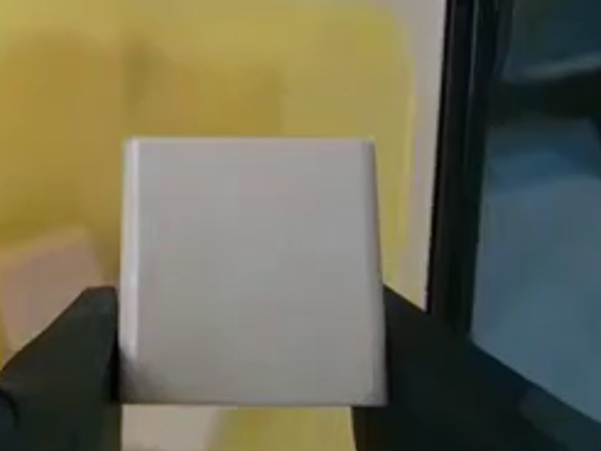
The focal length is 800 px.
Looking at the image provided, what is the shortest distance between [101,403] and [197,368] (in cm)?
1.2

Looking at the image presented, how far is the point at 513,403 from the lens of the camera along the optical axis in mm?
78

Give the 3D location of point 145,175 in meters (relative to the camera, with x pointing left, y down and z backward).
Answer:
(0.018, -0.006, -0.090)

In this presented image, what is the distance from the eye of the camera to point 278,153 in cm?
9.3

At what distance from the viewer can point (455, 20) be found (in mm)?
319

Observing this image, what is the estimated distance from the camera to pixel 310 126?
0.958 feet

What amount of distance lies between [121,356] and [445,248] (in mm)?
250

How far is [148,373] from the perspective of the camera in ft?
0.28

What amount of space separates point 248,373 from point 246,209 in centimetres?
1.8

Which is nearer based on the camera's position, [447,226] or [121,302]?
[121,302]

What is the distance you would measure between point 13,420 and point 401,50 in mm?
264

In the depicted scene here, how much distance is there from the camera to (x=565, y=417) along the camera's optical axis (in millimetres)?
76

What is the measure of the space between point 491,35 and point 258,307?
264 millimetres

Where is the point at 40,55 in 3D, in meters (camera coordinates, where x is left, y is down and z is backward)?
(0.084, -0.055, -0.245)

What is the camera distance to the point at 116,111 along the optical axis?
10.17 inches

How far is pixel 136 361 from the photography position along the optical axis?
0.285 ft

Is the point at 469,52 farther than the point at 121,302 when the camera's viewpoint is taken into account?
Yes

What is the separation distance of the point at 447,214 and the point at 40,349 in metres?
0.26

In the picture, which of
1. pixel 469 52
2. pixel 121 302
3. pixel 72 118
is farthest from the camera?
pixel 469 52

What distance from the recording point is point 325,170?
94mm

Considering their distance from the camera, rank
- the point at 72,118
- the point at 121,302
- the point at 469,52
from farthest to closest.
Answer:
the point at 469,52
the point at 72,118
the point at 121,302

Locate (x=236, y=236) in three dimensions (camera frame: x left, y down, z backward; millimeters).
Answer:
(8, 1, -91)
